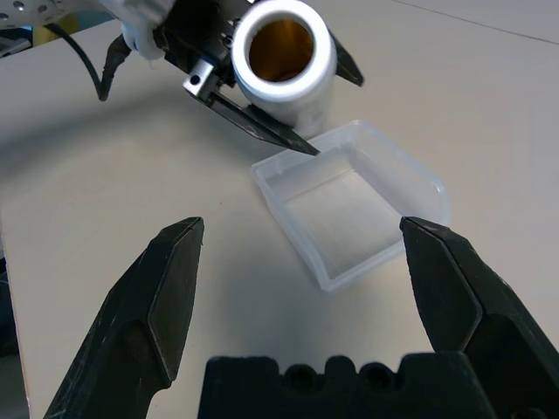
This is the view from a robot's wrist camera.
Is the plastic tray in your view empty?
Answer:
Yes, it is
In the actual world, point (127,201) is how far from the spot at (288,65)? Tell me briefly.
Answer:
Best guess: 20 centimeters.
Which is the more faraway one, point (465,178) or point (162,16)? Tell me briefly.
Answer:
Point (465,178) is farther.
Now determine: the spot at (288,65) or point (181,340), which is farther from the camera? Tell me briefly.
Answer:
The spot at (288,65) sits farther back.
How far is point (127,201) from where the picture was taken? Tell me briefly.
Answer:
The depth is 32 centimeters.
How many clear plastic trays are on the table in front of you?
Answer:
One tray
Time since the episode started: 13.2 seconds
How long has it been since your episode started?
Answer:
It has been 13.2 seconds since the episode started.
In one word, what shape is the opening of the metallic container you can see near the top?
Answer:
Round
